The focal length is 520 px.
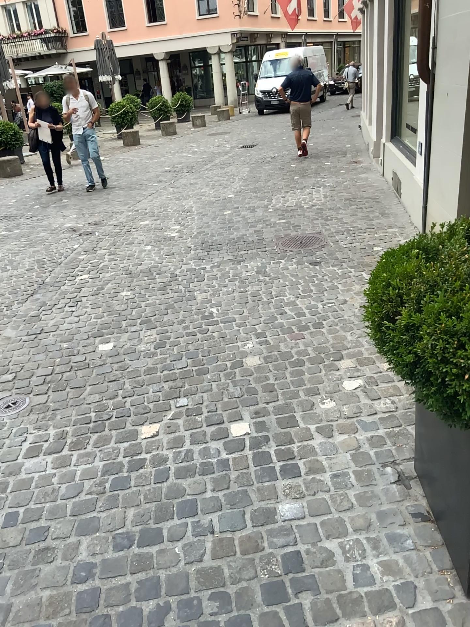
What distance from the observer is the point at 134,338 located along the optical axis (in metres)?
3.63

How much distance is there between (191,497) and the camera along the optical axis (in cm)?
216

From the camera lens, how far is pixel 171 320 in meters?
3.83

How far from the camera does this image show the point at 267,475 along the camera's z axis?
2234 mm

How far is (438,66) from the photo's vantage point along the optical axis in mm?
3930

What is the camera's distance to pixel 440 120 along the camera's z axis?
4074 mm

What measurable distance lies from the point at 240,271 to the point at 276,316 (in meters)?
1.01

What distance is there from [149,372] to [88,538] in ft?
4.10

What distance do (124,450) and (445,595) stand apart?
1.47 m

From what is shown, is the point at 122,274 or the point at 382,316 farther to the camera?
the point at 122,274

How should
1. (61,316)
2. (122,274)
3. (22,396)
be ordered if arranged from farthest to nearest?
(122,274), (61,316), (22,396)

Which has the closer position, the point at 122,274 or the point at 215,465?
the point at 215,465

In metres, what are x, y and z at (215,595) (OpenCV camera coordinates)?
(-0.06, 0.95, 1.73)

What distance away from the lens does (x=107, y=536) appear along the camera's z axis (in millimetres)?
2023

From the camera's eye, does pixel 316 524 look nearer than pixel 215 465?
Yes

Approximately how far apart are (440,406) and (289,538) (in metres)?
0.83

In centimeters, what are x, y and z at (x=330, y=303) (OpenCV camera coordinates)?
(69, -2, 378)

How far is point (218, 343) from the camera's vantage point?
11.2 feet

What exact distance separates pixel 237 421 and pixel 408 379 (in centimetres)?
130

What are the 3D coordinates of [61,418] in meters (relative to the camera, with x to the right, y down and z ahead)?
(-0.93, 0.60, 2.81)

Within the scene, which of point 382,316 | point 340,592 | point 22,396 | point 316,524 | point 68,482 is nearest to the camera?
point 382,316

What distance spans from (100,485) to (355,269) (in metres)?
2.78

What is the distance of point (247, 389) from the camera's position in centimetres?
287
